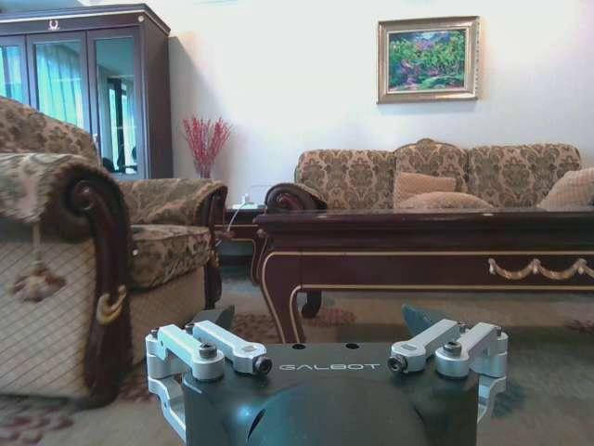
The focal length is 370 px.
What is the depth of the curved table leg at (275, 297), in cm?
105.0
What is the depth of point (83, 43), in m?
2.879
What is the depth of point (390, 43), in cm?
301.2
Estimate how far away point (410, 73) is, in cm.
301.3
